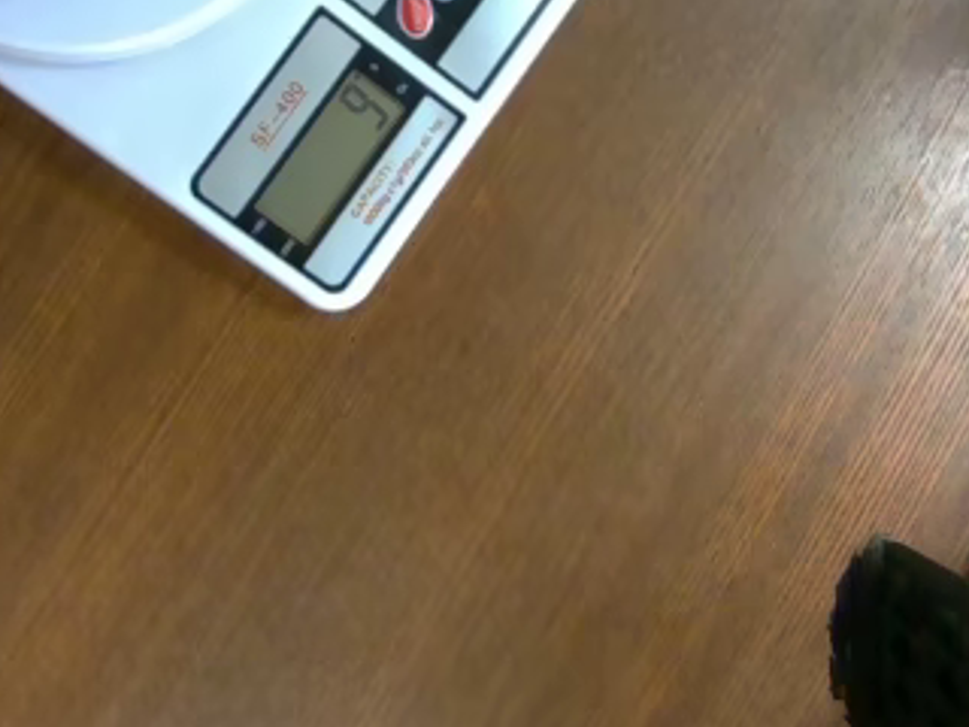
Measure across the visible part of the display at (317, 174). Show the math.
Actual span ≈ 5.1 cm
Edges: (281, 225), (381, 88)
Span in the image = sqrt((381 - 281)^2 + (225 - 88)^2) = 170 px
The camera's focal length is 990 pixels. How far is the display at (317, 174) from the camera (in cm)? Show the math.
Depth = focal length * actual span / span in the image = 990 * 5.1 / 170 = 29.7 cm
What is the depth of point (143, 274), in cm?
30.9
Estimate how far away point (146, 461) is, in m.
0.306
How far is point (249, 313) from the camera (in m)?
0.311
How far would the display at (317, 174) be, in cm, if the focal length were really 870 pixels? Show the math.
Depth = focal length * actual span / span in the image = 870 * 5.1 / 170 = 26.1 cm
